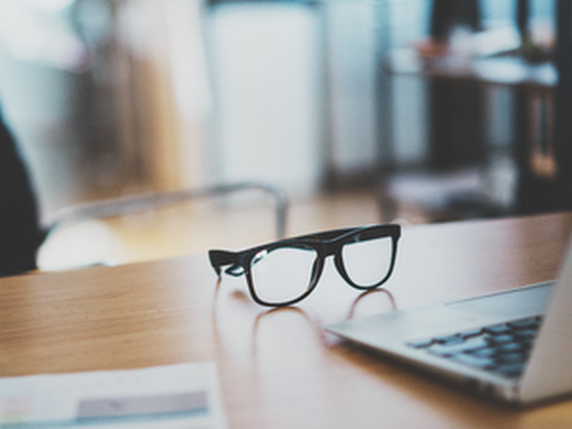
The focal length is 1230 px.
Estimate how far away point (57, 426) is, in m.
0.738
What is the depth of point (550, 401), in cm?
74.0
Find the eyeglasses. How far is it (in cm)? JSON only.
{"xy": [307, 262], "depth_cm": 96.3}
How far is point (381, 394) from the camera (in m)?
0.767
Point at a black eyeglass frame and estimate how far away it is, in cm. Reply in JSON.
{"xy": [311, 243], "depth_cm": 97.9}
